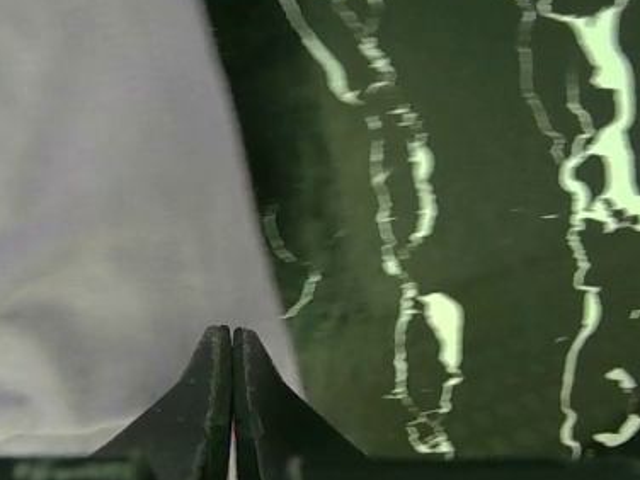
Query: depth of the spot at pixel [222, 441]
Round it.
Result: 9 centimetres.
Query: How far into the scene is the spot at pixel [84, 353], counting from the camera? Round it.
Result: 15 centimetres.
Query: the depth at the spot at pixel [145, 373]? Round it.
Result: 16 centimetres.
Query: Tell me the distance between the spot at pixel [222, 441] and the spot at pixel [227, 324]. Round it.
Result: 8 centimetres.
